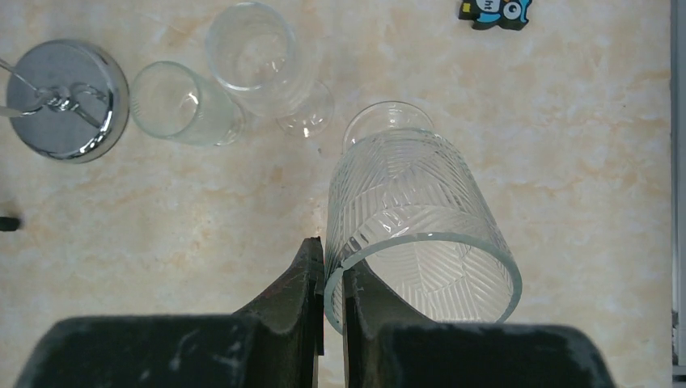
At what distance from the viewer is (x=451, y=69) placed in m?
0.387

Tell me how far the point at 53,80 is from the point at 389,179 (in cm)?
47.5

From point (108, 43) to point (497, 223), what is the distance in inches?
20.07

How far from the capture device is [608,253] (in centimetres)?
37.6

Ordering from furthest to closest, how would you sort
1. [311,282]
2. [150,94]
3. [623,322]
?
[623,322] → [150,94] → [311,282]

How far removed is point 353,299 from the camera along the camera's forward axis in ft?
0.272

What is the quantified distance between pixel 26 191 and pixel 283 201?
33.6 cm

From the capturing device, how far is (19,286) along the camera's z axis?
17.52 inches

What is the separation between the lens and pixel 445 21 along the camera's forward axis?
0.386m

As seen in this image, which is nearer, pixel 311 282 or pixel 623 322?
pixel 311 282

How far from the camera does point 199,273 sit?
0.421 m

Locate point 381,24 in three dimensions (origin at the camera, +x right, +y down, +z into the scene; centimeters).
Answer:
(4.3, -19.4, 39.3)

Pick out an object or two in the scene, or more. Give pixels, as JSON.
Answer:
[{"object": "ribbed wine glass", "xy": [421, 234]}]

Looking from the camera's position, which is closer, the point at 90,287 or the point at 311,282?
the point at 311,282

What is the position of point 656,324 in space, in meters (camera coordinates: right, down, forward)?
(0.338, 0.138, 0.373)

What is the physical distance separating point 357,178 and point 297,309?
73 mm

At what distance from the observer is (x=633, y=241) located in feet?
1.225

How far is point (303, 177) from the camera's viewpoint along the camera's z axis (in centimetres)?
40.6
